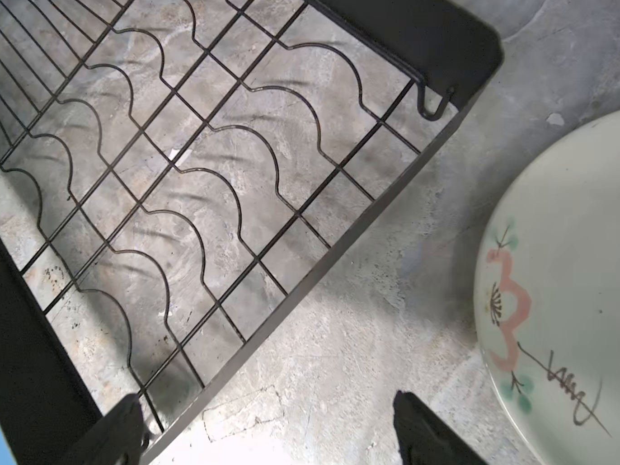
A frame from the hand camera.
If the doodled cream plate at (x=581, y=278) were shoved to the left across the picture, would it head toward the edge or the middle?
[A] the middle
[B] the edge
Answer: [A]
Right or left: which direction should I push the dish rack at (x=150, y=139) to widen its gap from the photo's centre line?
[A] right
[B] left
Answer: [B]
Suppose the planner mirrors the frame horizontally. Which side, right or left, holds the dish rack at (x=150, y=139)?
[A] left
[B] right
Answer: [B]
